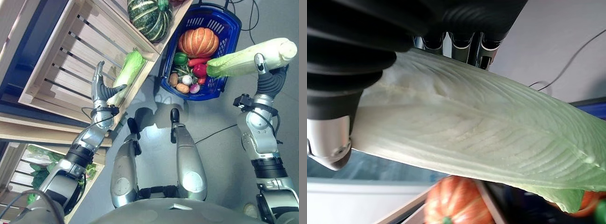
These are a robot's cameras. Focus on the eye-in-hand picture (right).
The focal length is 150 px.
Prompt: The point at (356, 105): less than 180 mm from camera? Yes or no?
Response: Yes.

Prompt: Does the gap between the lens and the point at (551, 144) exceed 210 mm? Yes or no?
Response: No.

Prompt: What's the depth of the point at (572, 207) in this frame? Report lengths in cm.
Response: 12.8 cm.

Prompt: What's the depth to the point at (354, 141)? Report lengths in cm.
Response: Somewhere near 9.0 cm.

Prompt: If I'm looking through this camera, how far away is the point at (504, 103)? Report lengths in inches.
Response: 3.9 in.

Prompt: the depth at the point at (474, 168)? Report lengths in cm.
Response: I'd estimate 10.8 cm.

